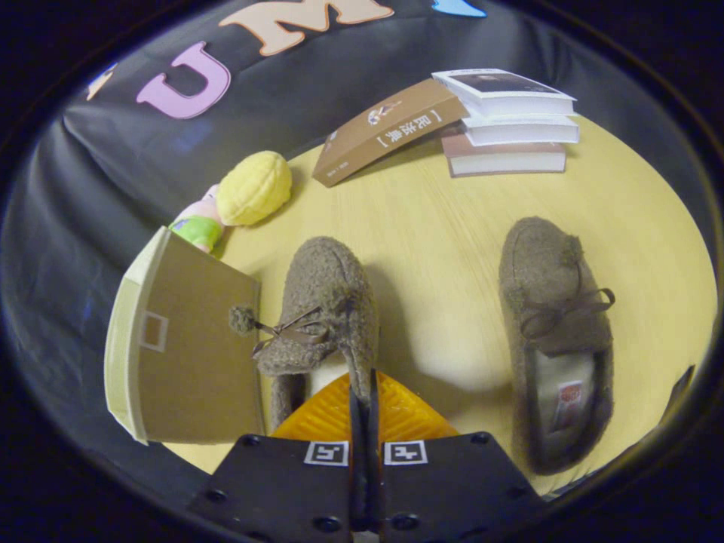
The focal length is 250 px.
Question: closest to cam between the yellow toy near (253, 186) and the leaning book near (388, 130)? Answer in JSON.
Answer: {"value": "leaning book"}

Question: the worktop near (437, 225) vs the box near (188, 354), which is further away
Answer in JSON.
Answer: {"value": "worktop"}

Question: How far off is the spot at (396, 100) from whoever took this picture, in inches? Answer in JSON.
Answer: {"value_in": 12.9}

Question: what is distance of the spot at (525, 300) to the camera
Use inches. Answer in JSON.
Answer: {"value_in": 5.2}

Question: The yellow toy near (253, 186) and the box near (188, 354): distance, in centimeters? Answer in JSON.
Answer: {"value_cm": 31.5}

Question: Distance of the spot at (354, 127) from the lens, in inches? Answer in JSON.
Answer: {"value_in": 15.0}

